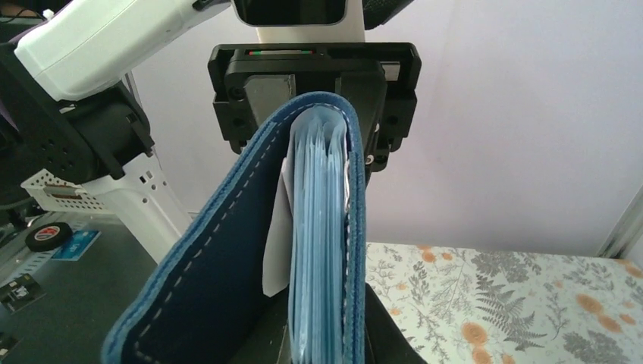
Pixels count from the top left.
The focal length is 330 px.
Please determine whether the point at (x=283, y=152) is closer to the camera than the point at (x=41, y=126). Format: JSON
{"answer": true}
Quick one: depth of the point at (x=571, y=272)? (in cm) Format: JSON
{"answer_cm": 64.5}
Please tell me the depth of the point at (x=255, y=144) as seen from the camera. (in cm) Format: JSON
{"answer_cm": 7.7}
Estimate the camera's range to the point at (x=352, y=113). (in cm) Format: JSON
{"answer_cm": 8.1}
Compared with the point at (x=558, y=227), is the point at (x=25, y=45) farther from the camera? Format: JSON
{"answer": false}
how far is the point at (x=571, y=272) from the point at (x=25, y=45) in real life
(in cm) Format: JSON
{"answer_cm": 88.2}
